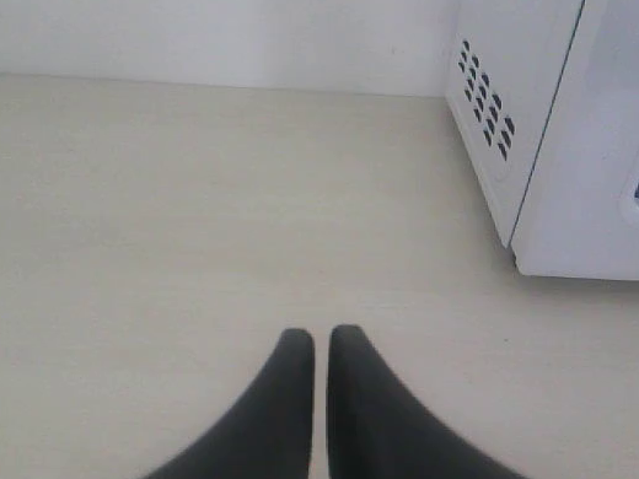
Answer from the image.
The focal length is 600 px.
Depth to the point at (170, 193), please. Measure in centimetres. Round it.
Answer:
47 centimetres
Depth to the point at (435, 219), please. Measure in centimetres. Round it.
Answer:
47 centimetres
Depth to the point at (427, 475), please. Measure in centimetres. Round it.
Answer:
7 centimetres
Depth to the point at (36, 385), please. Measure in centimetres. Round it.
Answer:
32 centimetres
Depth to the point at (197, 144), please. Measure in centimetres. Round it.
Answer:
54 centimetres
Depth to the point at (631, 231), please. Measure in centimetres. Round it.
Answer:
36 centimetres
